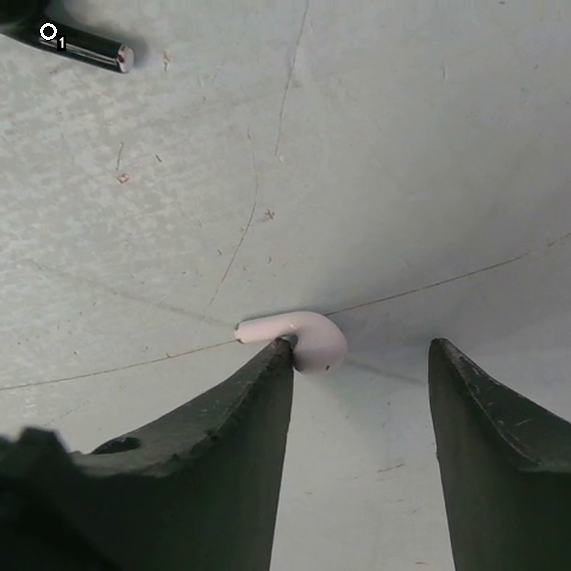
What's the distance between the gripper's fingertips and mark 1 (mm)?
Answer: The distance from the fingertips to mark 1 is 105 mm.
